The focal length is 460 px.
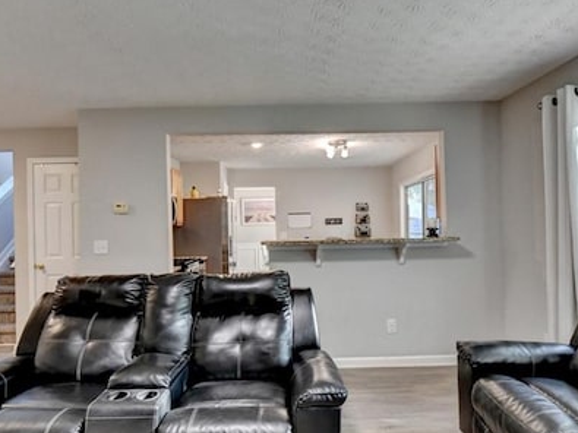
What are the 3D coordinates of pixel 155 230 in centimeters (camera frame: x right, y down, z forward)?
(-128, 13, 435)

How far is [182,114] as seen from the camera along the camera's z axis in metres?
4.41

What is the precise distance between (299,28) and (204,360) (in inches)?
79.7

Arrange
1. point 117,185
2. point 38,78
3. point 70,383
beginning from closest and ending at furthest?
point 70,383 < point 38,78 < point 117,185

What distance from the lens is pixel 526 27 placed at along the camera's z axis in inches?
113

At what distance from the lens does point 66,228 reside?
16.9ft

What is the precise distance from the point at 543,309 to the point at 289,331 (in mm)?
2414

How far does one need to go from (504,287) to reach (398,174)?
415 cm

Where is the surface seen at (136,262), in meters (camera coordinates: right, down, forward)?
(-1.46, 0.44, 4.33)

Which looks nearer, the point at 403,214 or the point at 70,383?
the point at 70,383

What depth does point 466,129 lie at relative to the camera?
451cm

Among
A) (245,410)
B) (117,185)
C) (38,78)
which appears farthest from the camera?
(117,185)

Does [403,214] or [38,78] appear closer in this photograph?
[38,78]

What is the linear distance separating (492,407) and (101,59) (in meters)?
3.18

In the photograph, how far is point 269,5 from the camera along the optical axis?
247 cm

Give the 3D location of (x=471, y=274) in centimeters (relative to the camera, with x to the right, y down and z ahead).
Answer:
(177, 56, 451)

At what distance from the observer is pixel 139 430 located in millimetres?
1945

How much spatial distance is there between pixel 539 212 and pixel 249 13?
9.36 ft

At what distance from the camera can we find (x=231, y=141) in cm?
582

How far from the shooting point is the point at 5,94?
385 cm

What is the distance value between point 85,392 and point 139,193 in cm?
234

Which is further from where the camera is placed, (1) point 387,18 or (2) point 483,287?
(2) point 483,287

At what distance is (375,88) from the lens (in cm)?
399
